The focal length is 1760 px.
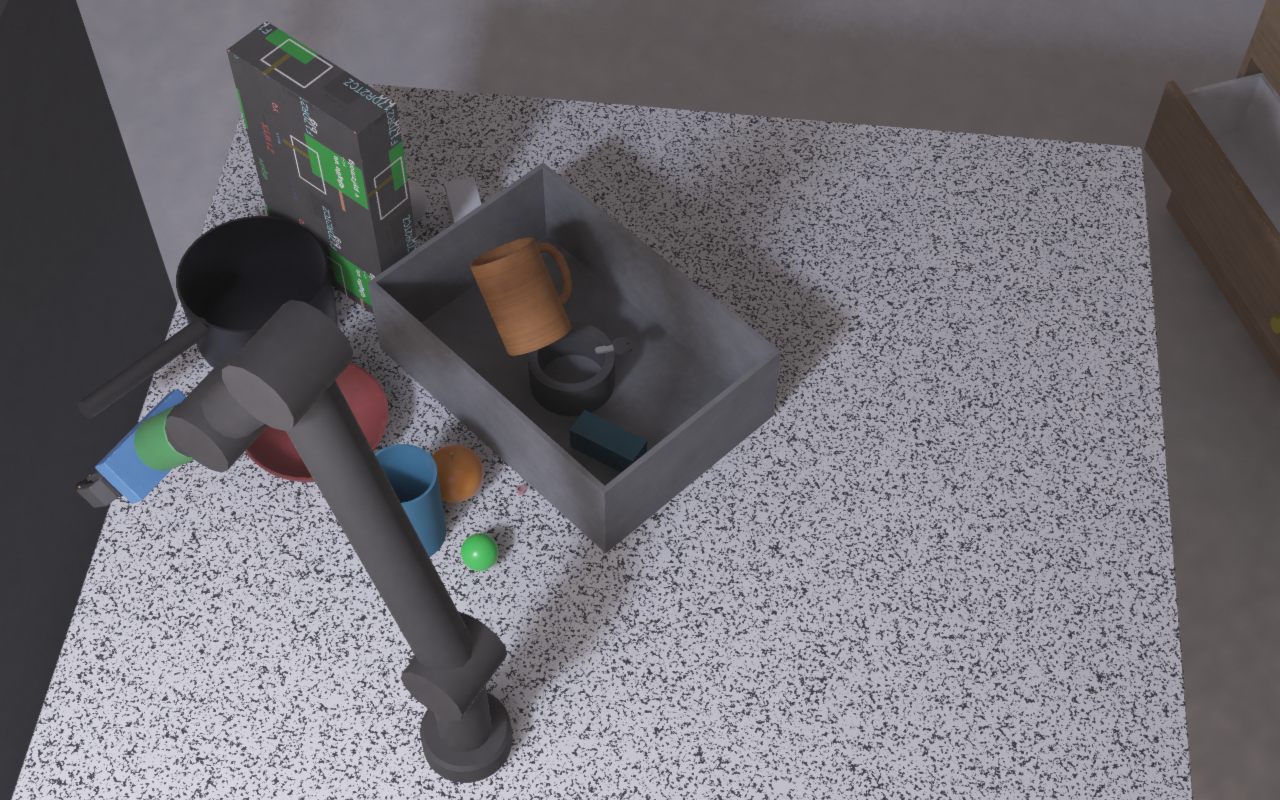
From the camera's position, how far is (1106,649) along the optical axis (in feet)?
5.93

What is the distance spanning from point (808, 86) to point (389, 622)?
5.389 ft

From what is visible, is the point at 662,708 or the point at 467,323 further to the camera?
the point at 467,323

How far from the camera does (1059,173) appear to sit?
219.3 cm

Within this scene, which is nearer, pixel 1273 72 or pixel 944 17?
pixel 1273 72

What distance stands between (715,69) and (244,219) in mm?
1353

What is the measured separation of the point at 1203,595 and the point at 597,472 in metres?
1.08

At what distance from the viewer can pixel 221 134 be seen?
3.07m

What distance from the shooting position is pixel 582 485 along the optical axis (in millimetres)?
1806

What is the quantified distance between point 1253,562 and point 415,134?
1365 millimetres

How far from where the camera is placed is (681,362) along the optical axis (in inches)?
79.33

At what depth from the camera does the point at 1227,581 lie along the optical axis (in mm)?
2560

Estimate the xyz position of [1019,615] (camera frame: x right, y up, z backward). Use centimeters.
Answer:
(39.6, -22.5, -183.0)

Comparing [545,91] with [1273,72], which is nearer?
[1273,72]

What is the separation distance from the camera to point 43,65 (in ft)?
7.05

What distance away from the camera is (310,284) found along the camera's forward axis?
2077mm

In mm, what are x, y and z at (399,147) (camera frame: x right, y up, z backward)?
(-255, 268, -1860)
